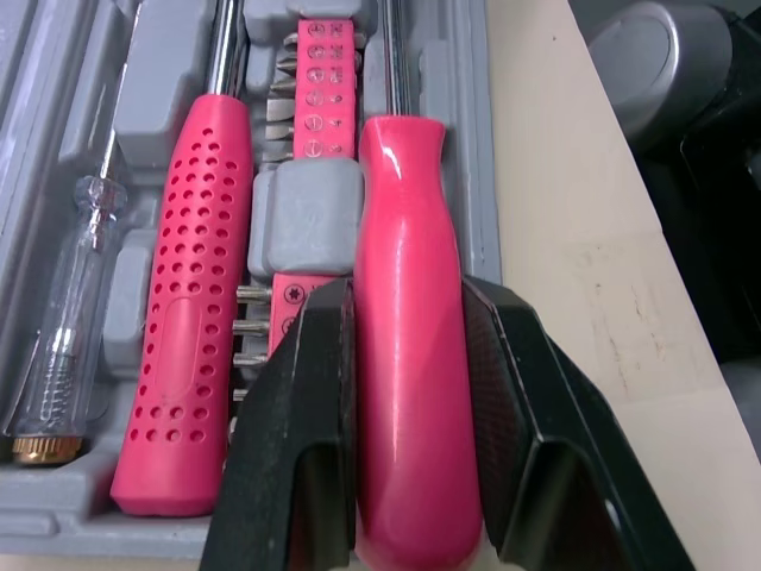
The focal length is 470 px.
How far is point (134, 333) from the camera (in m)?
0.103
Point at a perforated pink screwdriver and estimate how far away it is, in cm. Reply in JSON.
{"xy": [184, 309], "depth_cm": 9.8}
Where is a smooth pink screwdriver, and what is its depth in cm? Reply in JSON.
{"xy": [410, 358], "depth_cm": 7.8}
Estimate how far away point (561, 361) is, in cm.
6.6
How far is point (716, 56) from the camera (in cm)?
26.5
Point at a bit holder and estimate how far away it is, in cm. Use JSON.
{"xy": [312, 83], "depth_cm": 12.0}
